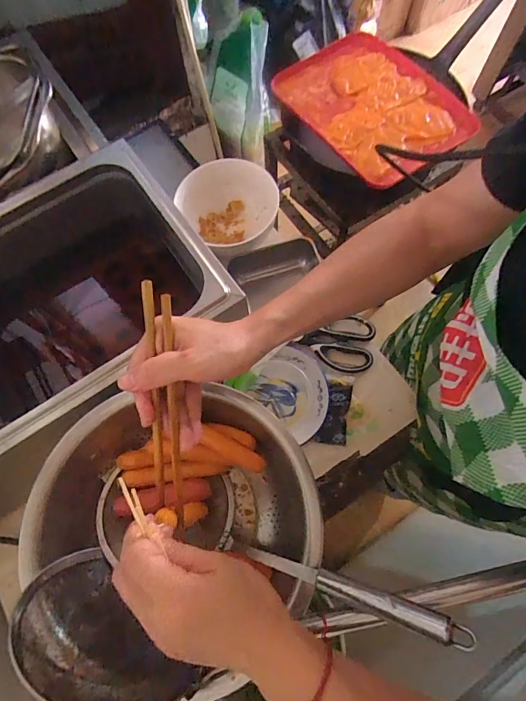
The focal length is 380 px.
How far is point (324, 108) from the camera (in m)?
0.754
